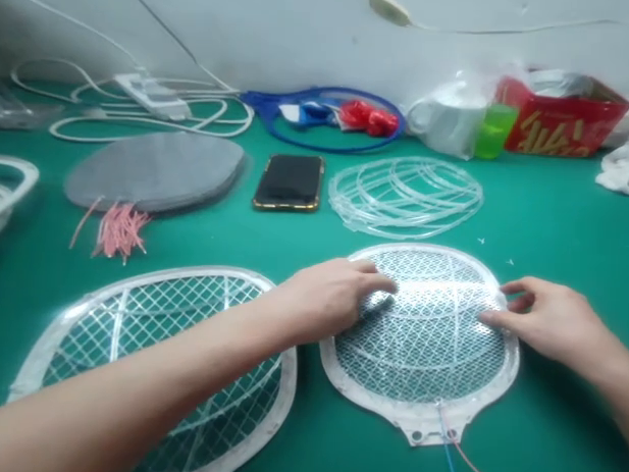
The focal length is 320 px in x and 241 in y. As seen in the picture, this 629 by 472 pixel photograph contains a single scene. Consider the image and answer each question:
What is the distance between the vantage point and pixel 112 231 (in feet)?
1.282

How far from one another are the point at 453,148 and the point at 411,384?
1.537 feet

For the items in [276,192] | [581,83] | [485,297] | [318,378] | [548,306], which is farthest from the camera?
[276,192]

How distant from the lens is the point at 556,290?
207 mm

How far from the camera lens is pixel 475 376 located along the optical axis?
0.742 feet

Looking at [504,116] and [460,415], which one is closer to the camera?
[460,415]

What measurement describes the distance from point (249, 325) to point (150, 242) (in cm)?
23.2

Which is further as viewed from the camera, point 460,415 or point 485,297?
point 485,297

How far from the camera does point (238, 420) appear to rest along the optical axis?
0.761 ft

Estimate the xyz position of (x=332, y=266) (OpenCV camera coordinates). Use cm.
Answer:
(1.4, 3.2, 25.1)

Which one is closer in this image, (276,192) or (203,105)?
(203,105)

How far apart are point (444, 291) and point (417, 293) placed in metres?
0.029

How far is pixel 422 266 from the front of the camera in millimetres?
330

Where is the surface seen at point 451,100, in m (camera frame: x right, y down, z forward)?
(0.201, -0.267, 0.468)

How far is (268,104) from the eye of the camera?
2.119 ft

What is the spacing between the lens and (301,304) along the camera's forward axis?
216 millimetres

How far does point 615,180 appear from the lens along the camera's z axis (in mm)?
425

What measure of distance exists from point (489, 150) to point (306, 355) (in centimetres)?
50.1

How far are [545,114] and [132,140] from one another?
617 millimetres

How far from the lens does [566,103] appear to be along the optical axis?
0.450 metres

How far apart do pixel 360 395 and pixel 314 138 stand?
0.515 metres

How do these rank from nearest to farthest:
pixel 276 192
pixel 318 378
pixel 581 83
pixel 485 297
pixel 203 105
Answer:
pixel 318 378, pixel 485 297, pixel 581 83, pixel 203 105, pixel 276 192

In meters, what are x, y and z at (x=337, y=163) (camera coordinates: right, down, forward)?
(0.037, -0.138, 0.495)
